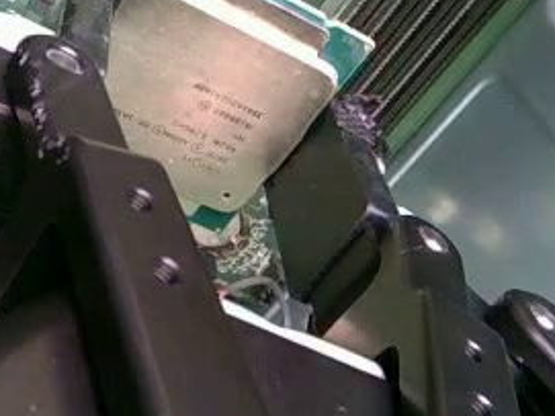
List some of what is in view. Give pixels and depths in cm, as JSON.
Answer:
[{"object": "cpu", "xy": [220, 101], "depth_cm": 14.6}]

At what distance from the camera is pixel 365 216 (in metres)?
0.133

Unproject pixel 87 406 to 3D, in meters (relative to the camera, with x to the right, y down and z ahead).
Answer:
(-0.016, 0.017, 0.069)

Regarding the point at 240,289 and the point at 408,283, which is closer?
the point at 408,283

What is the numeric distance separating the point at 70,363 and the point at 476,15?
227mm

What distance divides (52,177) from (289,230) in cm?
6.8

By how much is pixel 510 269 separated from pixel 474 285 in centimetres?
1.4

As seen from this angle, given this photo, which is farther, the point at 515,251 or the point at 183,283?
the point at 515,251

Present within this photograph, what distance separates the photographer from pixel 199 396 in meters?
0.068

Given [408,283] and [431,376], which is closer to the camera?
[431,376]

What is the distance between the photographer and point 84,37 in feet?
0.388

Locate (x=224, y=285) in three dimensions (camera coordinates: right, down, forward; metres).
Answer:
(-0.022, 0.031, 0.329)

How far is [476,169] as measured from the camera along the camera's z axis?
265 mm

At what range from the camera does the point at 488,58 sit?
0.281 meters

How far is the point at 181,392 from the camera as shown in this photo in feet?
0.219

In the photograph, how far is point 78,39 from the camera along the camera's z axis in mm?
117

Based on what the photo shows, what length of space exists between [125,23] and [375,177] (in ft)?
0.164

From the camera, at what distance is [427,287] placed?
0.373 feet
